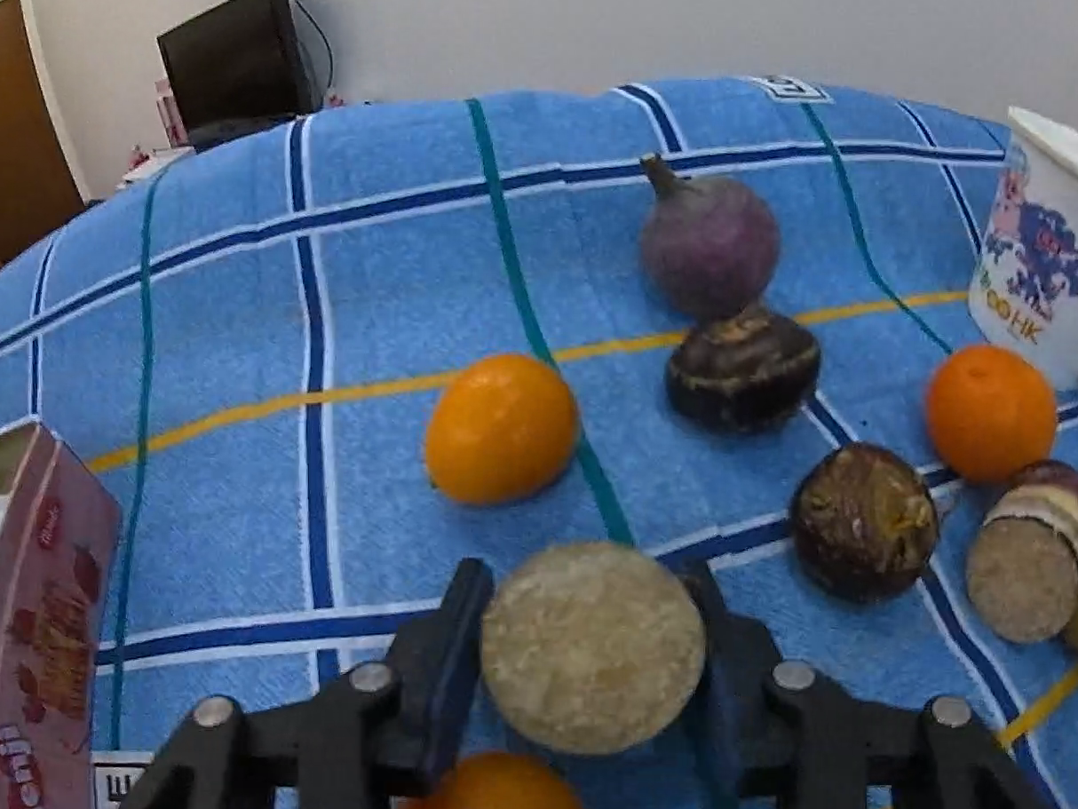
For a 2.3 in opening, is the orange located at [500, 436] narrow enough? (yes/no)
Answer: Yes.
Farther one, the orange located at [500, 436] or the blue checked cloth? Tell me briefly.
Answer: The blue checked cloth sits farther back.
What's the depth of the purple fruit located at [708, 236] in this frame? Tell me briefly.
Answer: About 6.4 in.
